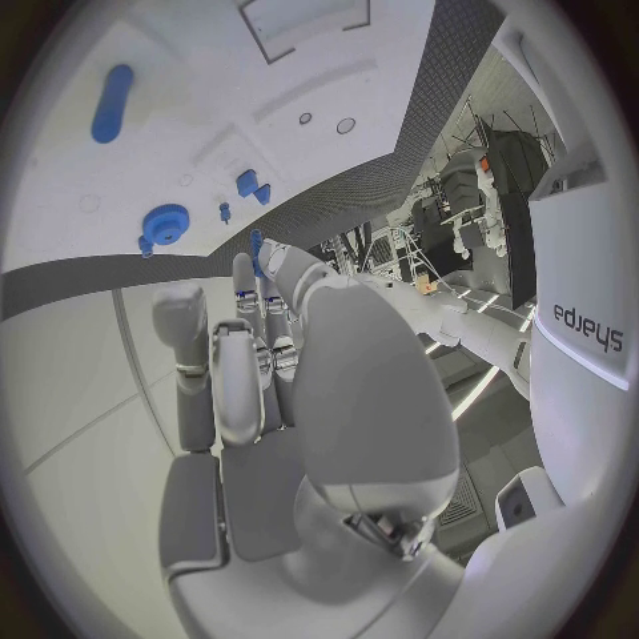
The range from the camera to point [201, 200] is 0.178 metres.
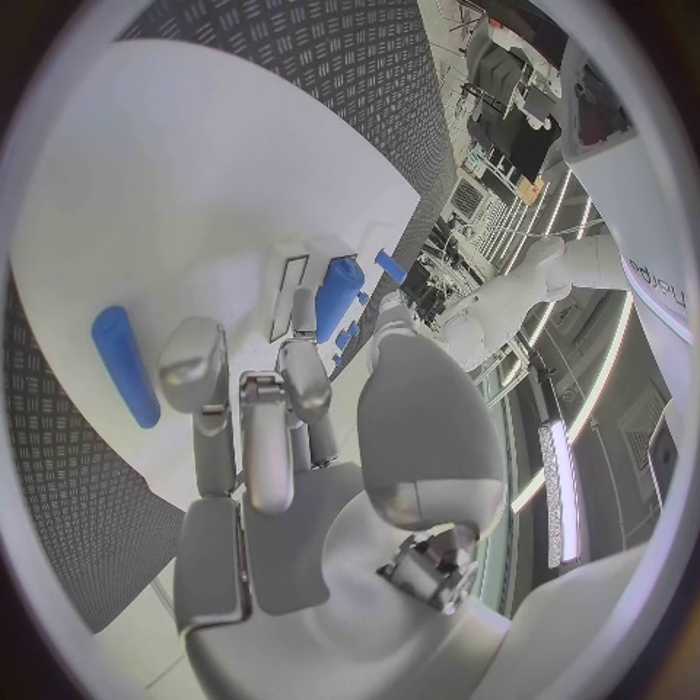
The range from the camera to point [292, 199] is 0.090 metres.
